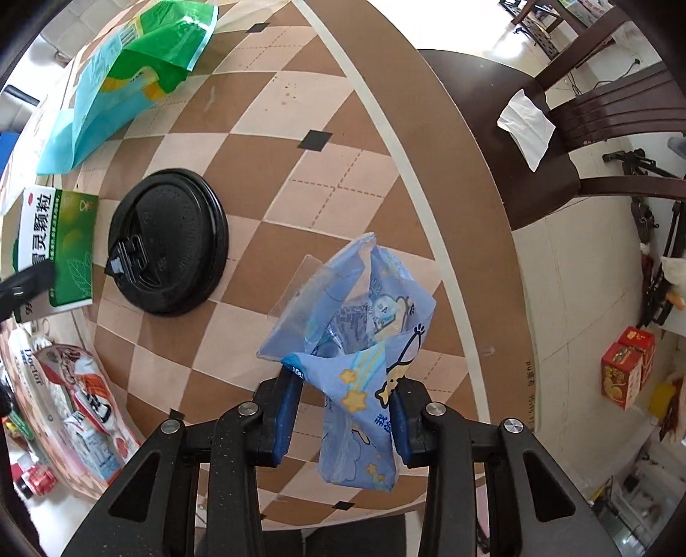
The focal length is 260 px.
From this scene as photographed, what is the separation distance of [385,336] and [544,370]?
1.21 m

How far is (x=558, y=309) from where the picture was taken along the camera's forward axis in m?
0.83

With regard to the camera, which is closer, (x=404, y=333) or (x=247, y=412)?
(x=247, y=412)

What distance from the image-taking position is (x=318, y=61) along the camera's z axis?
0.13 meters

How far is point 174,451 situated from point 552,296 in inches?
46.41

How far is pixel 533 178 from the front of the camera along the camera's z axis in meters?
0.39

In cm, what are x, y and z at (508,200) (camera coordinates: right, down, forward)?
(30.4, -16.3, 39.4)

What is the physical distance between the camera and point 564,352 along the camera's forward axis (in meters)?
0.85

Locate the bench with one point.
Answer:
(365, 142)

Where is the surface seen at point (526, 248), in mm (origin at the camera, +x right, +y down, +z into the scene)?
(682, -153, 797)

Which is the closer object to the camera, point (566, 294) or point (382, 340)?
point (382, 340)

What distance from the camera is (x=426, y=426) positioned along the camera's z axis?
66 mm

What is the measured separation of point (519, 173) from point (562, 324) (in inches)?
33.22

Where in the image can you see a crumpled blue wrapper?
[360, 343]

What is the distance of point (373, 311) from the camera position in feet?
0.32

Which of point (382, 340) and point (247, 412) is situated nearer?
point (247, 412)

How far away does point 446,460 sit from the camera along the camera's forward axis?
0.05 m

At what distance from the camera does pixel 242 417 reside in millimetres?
65

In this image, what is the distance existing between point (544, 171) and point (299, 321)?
57.9cm
